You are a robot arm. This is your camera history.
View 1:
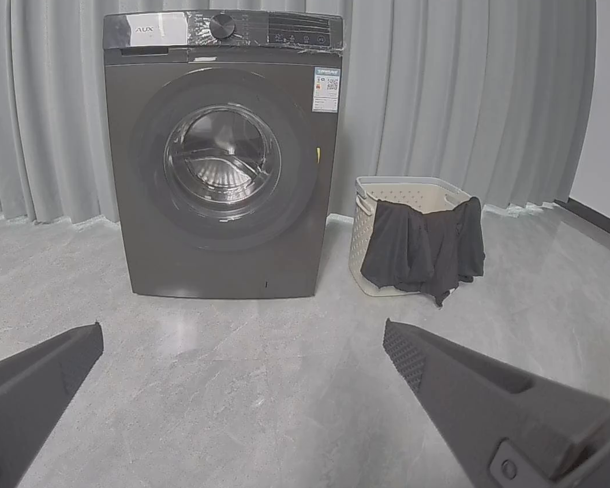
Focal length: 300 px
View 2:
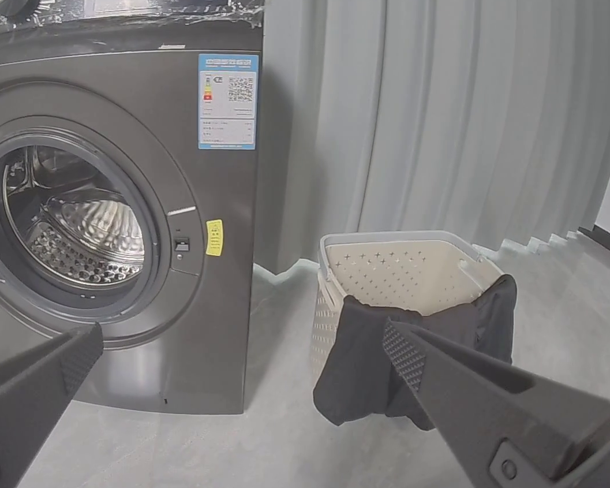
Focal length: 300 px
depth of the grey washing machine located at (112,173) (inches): 12.5
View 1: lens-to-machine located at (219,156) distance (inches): 29.9
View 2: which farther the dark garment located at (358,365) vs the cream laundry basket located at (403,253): cream laundry basket
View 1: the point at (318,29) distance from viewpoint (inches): 23.8
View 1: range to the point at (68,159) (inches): 41.1
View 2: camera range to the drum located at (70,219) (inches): 23.4
